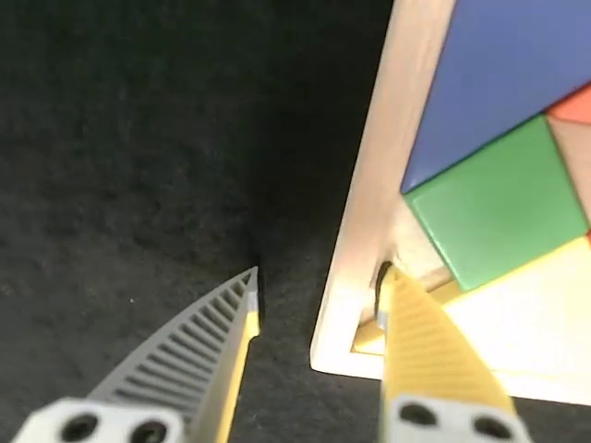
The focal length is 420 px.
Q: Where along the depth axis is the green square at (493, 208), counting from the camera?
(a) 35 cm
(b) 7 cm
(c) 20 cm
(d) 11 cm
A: d
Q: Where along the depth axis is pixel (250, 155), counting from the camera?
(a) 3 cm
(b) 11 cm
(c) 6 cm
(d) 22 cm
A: b
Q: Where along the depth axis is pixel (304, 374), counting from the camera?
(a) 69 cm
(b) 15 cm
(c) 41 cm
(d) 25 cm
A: b
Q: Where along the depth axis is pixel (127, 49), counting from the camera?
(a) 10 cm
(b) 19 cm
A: a
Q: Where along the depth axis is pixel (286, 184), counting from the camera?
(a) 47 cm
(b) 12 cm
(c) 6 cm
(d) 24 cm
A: b
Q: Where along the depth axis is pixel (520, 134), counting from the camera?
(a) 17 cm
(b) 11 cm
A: b
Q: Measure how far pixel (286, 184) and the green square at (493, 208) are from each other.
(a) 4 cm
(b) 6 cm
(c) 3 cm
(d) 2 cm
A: b
